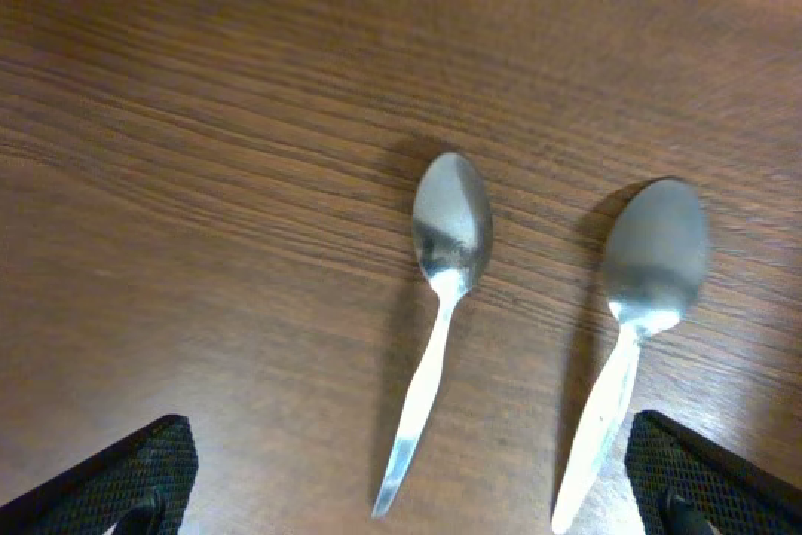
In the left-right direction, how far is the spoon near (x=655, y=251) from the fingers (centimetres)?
Right 7.0 cm
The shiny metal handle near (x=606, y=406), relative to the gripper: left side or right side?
Right
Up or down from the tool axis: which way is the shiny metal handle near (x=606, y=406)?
Down
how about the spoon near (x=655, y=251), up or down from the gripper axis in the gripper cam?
Up
